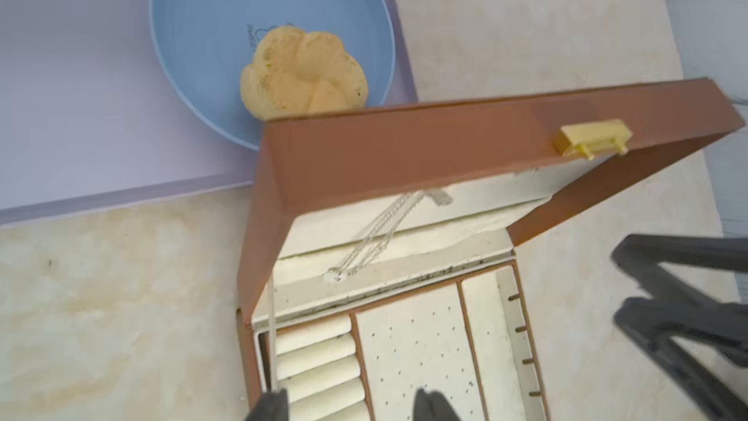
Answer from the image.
**Question:** From the camera's view, if a tape measure were pulled out from the gripper to reach the lid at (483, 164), which way would it extend, left or right?
**Answer:** Right

**Question:** If a tag for the gripper must sit beside it facing away from the lid, should it go on the gripper's left or right side?
**Answer:** Left

